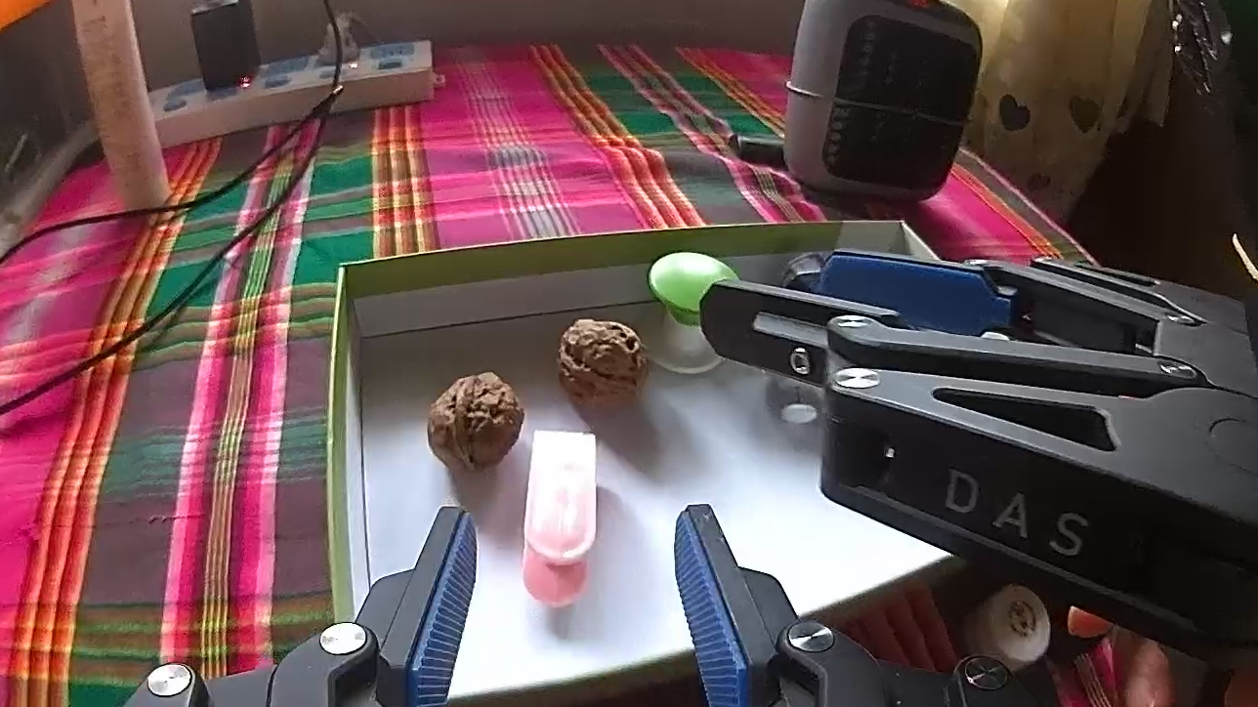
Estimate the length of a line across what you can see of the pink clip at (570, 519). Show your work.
Real size: about 1.8 cm
Endpoints: (524, 518), (596, 521)
Apparent size = sqrt((596 - 524)^2 + (521 - 518)^2) = 72 px
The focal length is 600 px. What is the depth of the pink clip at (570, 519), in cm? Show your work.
Distance = focal length * real size / apparent size = 600 * 1.8 / 72 = 15.0 cm
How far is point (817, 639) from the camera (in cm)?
7.5
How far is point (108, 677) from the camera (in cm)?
11.9
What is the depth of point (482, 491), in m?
0.17
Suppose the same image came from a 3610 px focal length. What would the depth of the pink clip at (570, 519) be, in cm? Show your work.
Distance = focal length * real size / apparent size = 3610 * 1.8 / 72 = 90.2 cm
